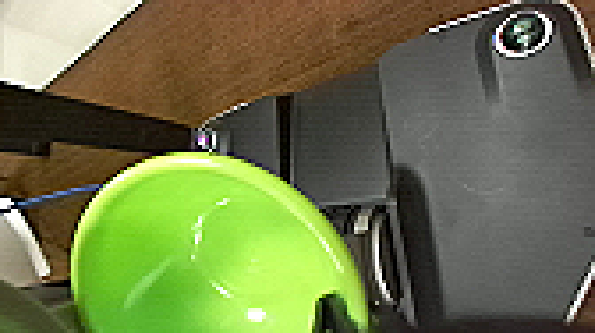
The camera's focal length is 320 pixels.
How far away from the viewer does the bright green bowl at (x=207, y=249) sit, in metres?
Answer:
It's roughly 0.158 m from the lens.
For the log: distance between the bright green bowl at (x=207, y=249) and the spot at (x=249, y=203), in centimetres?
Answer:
Best guess: 3.9 cm.
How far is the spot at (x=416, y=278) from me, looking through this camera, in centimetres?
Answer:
About 38.3 cm from the camera.
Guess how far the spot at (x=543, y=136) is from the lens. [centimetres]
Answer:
I'd estimate 35.9 cm.
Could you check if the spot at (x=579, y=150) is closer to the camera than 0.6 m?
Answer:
Yes.
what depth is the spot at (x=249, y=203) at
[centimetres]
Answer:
The camera is 14.0 cm from the spot at (x=249, y=203).
